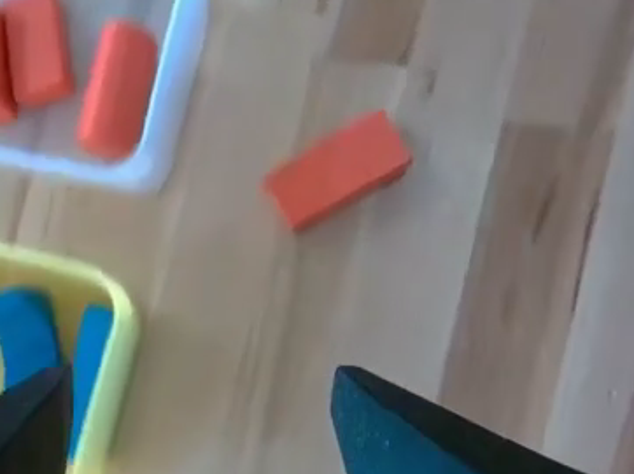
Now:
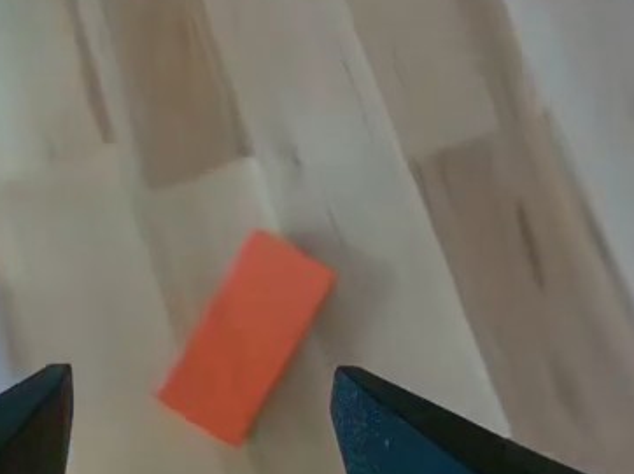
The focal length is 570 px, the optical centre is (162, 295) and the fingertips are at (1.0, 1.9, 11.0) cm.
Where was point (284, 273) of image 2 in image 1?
[382, 143]
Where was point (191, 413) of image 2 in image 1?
[279, 199]
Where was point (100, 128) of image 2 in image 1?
[319, 0]
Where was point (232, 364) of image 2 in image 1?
[318, 180]
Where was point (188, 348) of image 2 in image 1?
[298, 158]
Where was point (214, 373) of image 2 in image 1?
[305, 180]
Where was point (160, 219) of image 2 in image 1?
[323, 78]
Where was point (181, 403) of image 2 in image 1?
[275, 190]
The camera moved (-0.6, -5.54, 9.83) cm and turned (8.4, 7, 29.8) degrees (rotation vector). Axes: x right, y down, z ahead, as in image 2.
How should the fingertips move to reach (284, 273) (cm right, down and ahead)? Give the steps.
Same point in image 1: (382, 143)
Lens distortion: small
With the camera's turn undone = (382, 143) rotated by (-8.4, -7, -29.8) degrees = (226, 164)
Shift in y = 164 - 273 = -109 px
Pixels from centre = 164 - 295 = -131 px
Depth = (focal length * move down - pixels from centre * move ahead) / shift = (570 * (-5.54) - (-131) * 9.83) / (-109) = (-3157.8 - (-1287.73)) / (-109) = -1870.07 / (-109) = 17.2 cm
Right of the camera = (x - centre x) * depth / focal length = (284 - 162) * 17.2 / 570 = 3.7 cm
Down from the camera = (y - centre y) * depth / focal length = (273 - 295) * 17.2 / 570 = -0.7 cm
From the fingertips = (right, down, depth) - fingertips = (3.7, -0.7, 17.2) - (1.0, 1.9, 11.0) = (2.7, -2.6, 6.2) cm
If I closed now, would that point be between the fingertips? no
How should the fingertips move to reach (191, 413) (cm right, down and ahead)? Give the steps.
Same point in image 1: (279, 199)
Lens distortion: small
With the camera's turn undone = (279, 199) rotated by (-8.4, -7, -29.8) degrees = (169, 254)
Shift in y = 254 - 413 = -159 px
Pixels from centre = 254 - 295 = -41 px
Depth = (focal length * move down - pixels from centre * move ahead) / shift = (570 * (-5.54) - (-41) * 9.83) / (-159) = (-3157.8 - (-403.03)) / (-159) = -2754.77 / (-159) = 17.3 cm
Right of the camera = (x - centre x) * depth / focal length = (191 - 162) * 17.3 / 570 = 0.9 cm
Down from the camera = (y - centre y) * depth / focal length = (413 - 295) * 17.3 / 570 = 3.6 cm
From the fingertips = (right, down, depth) - fingertips = (0.9, 3.6, 17.3) - (1.0, 1.9, 11.0) = (-0.1, 1.7, 6.3) cm
If I closed now, would that point be between the fingertips? no
